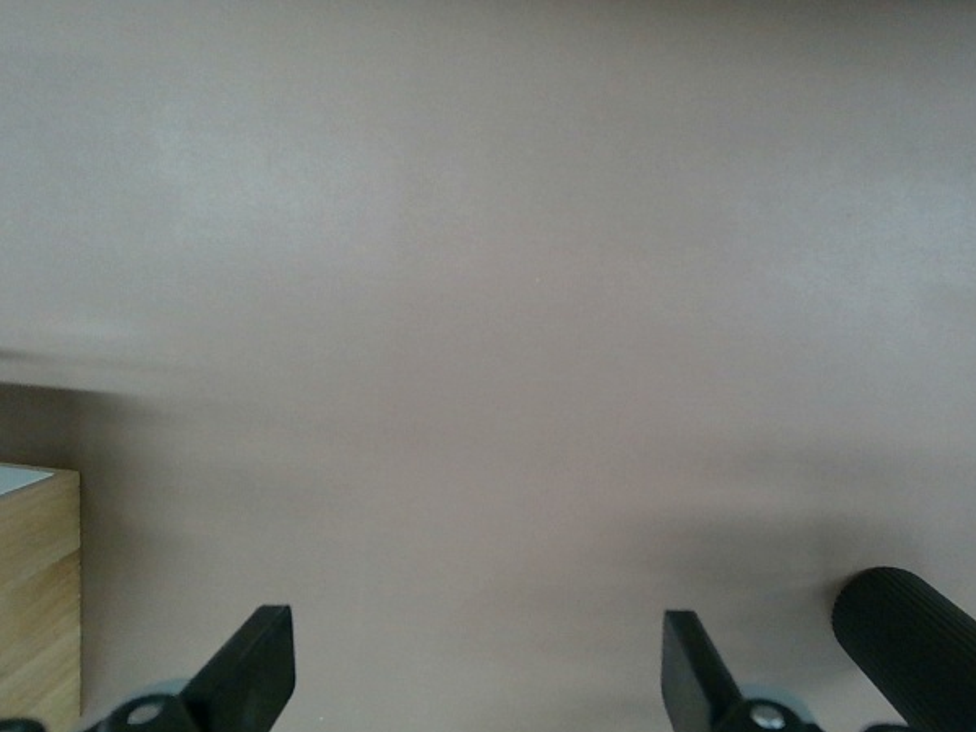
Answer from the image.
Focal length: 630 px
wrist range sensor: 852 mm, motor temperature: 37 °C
- Determine if the end effector, advanced 0.12 m along its pointing direction, would still be short of the black ribbed cylinder near (931,651). Reply YES or NO.
- YES.
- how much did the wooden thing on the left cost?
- i can't tell its price from a photo.
- how to center the jaws on the black ribbed cylinder near (931,651)? left or right, up or down, how much
Reply in plain English.
- Getting the TCP in line with the black ribbed cylinder near (931,651) takes 0.310 m to the right and 0.162 m down.
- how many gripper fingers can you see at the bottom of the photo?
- two fingers
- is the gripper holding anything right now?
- no, there's nothing between its fingers.
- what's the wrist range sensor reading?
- 852 mm
